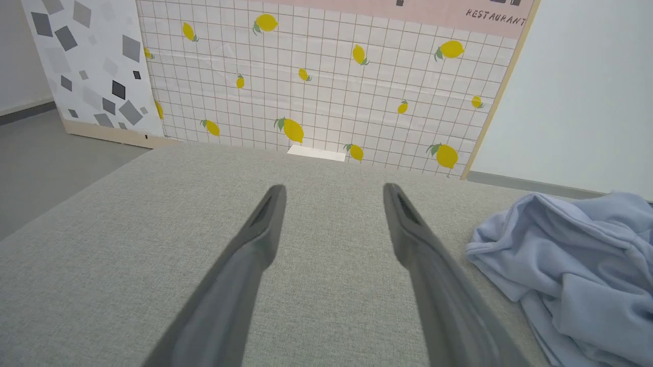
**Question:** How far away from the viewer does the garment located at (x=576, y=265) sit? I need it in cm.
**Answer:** Roughly 19.1cm.

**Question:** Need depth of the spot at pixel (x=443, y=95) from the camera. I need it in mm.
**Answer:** Looks like 799mm.

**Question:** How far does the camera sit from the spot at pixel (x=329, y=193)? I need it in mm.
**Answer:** Somewhere near 345mm.

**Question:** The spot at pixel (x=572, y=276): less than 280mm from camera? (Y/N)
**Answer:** Y.

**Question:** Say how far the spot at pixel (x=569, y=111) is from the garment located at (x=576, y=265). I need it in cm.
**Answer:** Estimated: 108.0cm.

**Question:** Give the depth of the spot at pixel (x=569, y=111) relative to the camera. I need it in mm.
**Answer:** 917mm, roughly.

